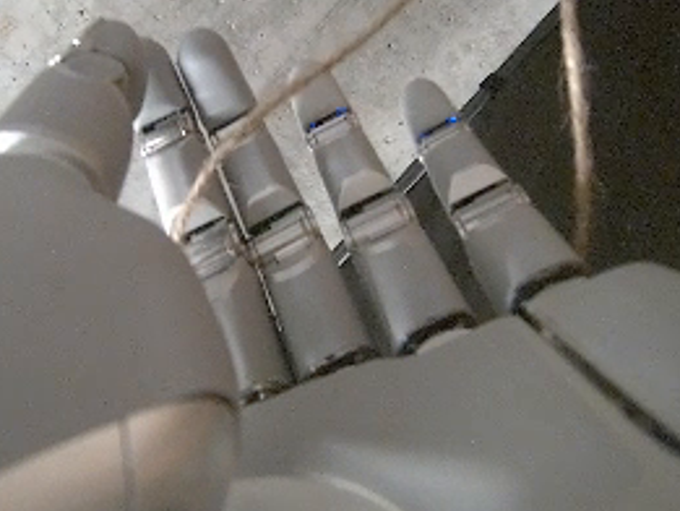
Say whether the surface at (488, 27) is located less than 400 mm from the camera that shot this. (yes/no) no
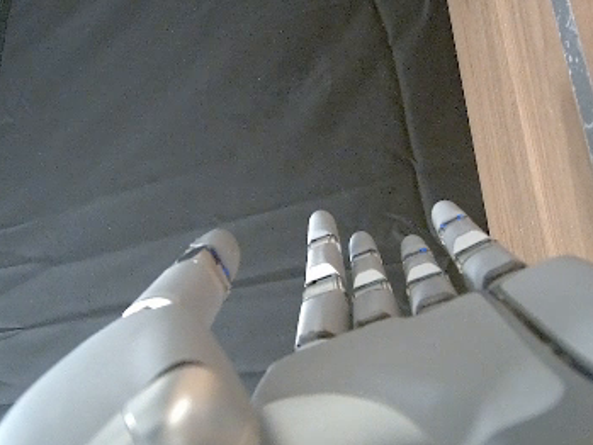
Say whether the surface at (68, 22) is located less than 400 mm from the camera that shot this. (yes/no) no
